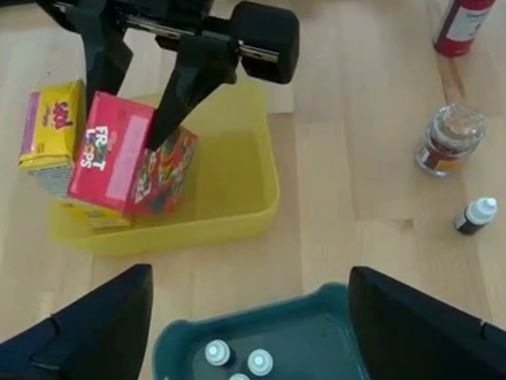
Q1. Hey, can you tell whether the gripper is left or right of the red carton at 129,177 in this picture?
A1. Right

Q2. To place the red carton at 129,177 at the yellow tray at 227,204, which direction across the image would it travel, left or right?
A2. Right

